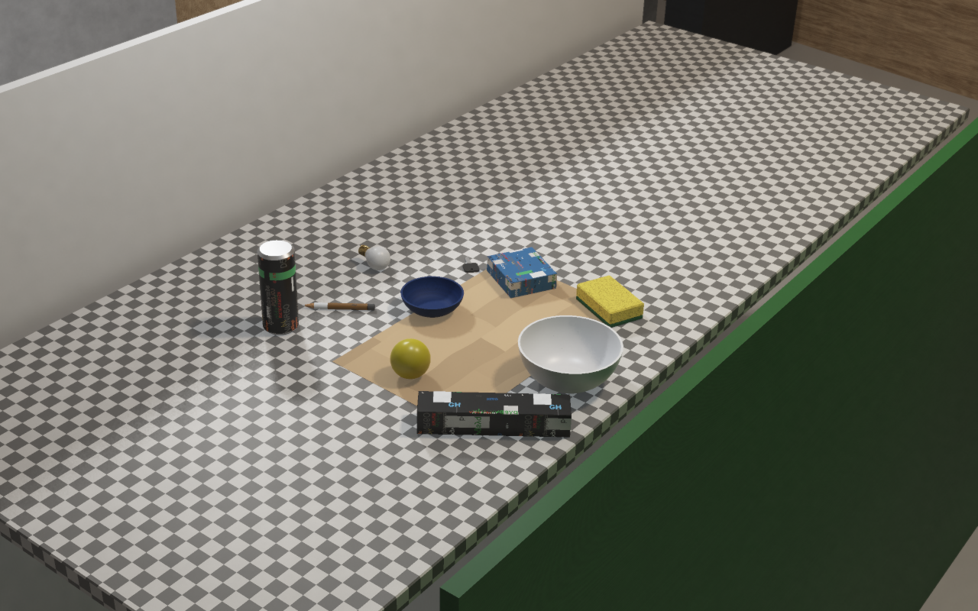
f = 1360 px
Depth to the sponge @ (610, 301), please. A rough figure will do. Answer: Somewhere near 2.0 meters.
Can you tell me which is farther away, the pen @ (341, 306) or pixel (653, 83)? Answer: Pixel (653, 83) lies farther out.
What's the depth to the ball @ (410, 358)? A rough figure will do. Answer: About 1.9 meters.
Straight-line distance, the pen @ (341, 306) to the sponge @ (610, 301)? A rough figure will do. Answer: It's about 0.4 meters.
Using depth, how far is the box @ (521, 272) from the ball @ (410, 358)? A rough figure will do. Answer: I get 0.3 meters.
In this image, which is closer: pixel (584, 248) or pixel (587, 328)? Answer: Pixel (587, 328), I think.
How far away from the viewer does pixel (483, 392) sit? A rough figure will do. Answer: Close to 1.8 meters.
